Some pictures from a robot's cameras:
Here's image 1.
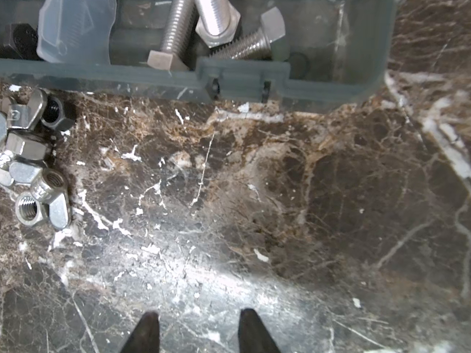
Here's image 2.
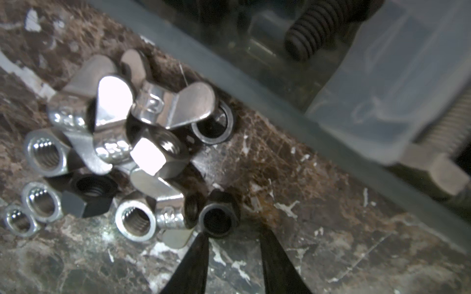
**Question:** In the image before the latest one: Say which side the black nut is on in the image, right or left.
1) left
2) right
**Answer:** 1) left

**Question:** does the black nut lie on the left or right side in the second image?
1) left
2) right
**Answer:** 1) left

